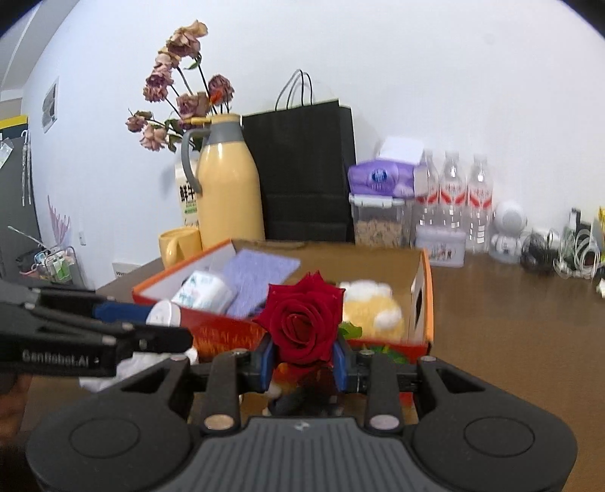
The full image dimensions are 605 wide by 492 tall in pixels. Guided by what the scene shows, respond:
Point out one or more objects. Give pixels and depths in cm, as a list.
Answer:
- purple cloth (257,271): 36.5 cm
- yellow mug (180,244): 53.8 cm
- black paper bag (306,170): 57.3 cm
- yellow plush toy (372,305): 26.6 cm
- yellow jug (229,189): 51.1 cm
- disc (165,314): 17.5 cm

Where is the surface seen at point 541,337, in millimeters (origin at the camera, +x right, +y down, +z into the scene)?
(307, 83, 259)

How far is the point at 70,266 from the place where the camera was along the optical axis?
4.500 feet

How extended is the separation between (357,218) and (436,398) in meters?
0.52

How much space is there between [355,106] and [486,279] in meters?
0.48

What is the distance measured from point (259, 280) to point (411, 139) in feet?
1.44

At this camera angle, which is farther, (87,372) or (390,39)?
(390,39)

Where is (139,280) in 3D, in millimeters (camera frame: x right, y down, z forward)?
(-354, 15, 534)

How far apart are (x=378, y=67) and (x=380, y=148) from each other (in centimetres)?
21.5

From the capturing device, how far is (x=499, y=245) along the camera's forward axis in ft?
1.70

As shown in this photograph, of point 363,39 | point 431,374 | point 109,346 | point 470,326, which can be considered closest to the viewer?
point 431,374

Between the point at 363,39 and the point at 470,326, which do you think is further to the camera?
the point at 363,39

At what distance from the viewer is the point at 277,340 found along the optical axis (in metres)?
0.13

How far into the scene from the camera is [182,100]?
497 mm

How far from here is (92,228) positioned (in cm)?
121.8

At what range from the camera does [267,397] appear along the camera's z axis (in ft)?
0.77

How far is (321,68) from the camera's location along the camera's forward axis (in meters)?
0.56

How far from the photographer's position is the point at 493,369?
23.3 cm
